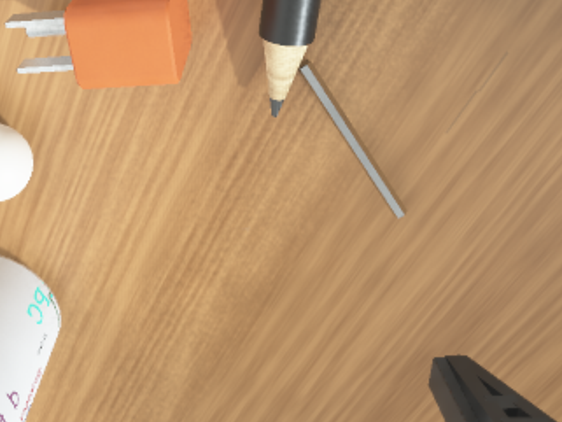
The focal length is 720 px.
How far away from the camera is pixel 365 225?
9.36 inches

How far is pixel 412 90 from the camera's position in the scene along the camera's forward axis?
21.0cm

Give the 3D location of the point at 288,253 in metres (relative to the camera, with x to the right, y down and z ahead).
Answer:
(0.002, 0.014, 0.245)

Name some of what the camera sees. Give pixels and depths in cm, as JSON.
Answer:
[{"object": "plug", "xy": [118, 32], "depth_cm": 16.8}]

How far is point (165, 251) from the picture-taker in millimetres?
246

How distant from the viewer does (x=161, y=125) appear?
0.218 metres

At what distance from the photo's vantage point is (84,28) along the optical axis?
167 mm

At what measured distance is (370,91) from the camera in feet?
0.691

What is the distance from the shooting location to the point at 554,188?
0.750 feet

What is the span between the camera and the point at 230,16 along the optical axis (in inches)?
7.78

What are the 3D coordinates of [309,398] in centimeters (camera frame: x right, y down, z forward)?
(1.0, 7.1, 28.5)
